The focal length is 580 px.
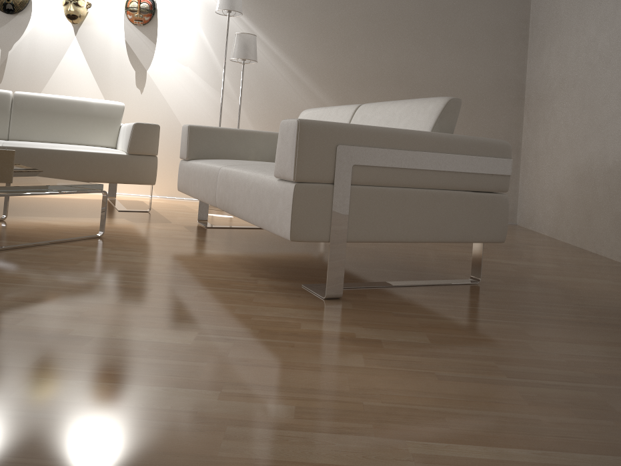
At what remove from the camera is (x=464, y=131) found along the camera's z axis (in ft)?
15.8

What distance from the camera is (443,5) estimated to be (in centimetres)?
466

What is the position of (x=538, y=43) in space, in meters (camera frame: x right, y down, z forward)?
(1.83, -1.50, 4.47)

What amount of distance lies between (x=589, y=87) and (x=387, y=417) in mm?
3208

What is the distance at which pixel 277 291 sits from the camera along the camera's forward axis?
2.02 m

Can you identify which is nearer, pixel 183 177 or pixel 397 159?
pixel 397 159

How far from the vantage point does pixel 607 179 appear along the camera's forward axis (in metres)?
3.37

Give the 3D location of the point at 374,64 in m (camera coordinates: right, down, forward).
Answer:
(0.54, -1.40, 4.74)

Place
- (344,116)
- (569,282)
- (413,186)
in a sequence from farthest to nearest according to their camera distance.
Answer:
(344,116) > (569,282) > (413,186)

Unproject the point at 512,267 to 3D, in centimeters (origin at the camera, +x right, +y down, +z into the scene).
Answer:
(96, 16, 282)

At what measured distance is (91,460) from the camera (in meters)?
0.93

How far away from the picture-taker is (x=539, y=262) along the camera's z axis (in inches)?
119

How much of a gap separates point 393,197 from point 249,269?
0.67 meters

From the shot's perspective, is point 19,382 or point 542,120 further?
point 542,120

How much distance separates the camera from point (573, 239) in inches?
150

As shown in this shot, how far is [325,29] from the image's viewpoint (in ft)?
15.4

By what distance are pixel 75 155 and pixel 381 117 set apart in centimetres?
197

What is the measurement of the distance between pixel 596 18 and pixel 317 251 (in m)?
2.36

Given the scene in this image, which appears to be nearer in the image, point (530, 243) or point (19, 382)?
point (19, 382)

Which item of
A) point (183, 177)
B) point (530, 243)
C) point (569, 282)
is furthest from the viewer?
point (530, 243)

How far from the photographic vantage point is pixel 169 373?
1.26 metres

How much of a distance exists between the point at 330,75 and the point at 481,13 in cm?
138

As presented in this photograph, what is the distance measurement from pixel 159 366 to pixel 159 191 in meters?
3.79
